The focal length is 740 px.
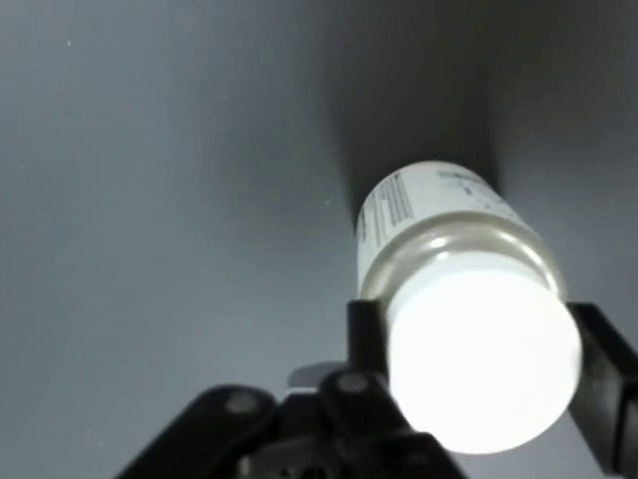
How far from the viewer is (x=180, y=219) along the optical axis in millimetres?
252

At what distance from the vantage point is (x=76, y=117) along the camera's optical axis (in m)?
0.245

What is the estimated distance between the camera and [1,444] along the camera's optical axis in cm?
27.8

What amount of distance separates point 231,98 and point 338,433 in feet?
0.501

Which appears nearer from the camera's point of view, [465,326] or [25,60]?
[465,326]

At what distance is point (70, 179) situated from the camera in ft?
0.821

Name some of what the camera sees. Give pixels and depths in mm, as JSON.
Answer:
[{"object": "white-capped container", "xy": [464, 299], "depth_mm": 147}]

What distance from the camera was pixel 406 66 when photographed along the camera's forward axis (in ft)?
0.773

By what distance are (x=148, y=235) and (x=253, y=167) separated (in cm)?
4.4

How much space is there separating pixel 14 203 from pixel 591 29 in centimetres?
19.7

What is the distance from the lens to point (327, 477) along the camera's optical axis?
0.387ft

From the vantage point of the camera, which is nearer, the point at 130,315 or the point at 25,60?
the point at 25,60

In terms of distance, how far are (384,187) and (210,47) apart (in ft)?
0.232

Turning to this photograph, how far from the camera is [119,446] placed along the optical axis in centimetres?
27.6

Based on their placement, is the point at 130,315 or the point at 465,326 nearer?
the point at 465,326

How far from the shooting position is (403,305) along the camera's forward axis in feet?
0.492

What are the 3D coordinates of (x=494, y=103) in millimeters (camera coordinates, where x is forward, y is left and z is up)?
(237, -57, 44)

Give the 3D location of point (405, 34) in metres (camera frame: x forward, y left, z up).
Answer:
(0.233, -0.027, 0.064)
